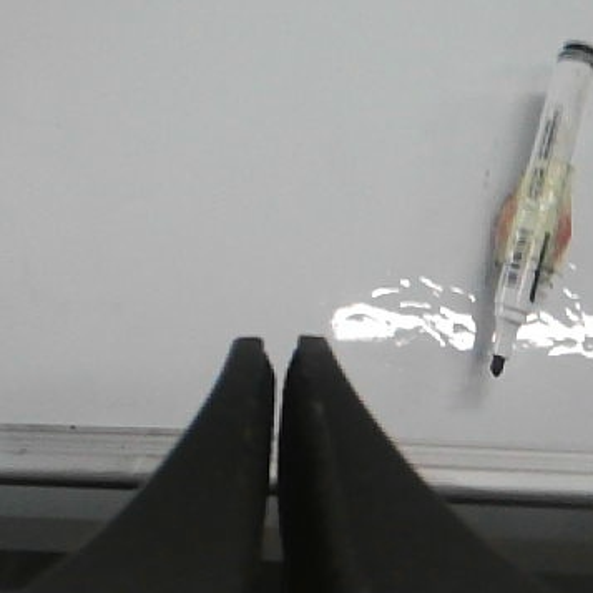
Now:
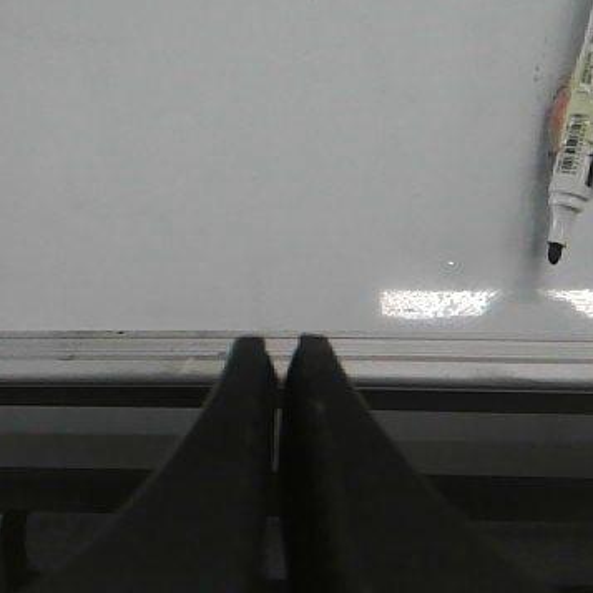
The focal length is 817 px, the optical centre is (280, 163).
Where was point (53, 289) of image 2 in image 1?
[6, 382]
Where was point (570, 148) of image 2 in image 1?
[515, 263]
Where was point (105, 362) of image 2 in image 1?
[54, 458]
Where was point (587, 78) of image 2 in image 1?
[533, 194]
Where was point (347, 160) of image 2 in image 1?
[302, 259]
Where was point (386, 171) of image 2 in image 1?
[338, 273]
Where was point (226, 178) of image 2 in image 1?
[183, 274]
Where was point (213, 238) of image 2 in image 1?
[167, 334]
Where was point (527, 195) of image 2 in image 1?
[473, 301]
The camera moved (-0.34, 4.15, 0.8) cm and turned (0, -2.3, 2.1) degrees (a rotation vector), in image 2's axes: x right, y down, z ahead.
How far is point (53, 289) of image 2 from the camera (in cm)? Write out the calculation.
In image 1: (6, 382)
Lens distortion: small
Corrected for the turn = (6, 382) rotated by (0, 2.3, -2.1) degrees = (50, 388)
Disparity in y = 388 - 289 = 99 px
Pixels from centre = 388 - 163 = 225 px
Depth = (focal length * move down - pixels from centre * move ahead) / disparity = (817 * 4.15 - 225 * 0.8) / 99 = (3390.55 - 180) / 99 = 3210.55 / 99 = 32.4 cm
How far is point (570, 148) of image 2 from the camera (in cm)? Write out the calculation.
In image 1: (515, 263)
Lens distortion: small
Corrected for the turn = (515, 263) rotated by (0, 2.3, -2.1) degrees = (555, 255)
Disparity in y = 255 - 148 = 107 px
Pixels from centre = 255 - 163 = 92 px
Depth = (focal length * move down - pixels from centre * move ahead) / disparity = (817 * 4.15 - 92 * 0.8) / 107 = (3390.55 - 73.6) / 107 = 3316.95 / 107 = 31.0 cm
